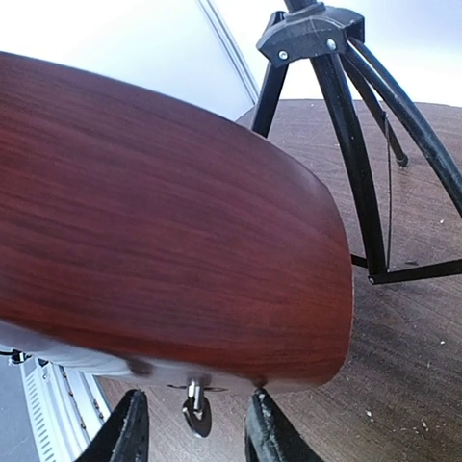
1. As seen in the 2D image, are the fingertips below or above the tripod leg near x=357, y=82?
below
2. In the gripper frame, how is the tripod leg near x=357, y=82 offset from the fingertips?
right by 13.9 cm, up by 10.7 cm and forward by 20.1 cm
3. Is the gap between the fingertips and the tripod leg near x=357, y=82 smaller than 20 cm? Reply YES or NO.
NO
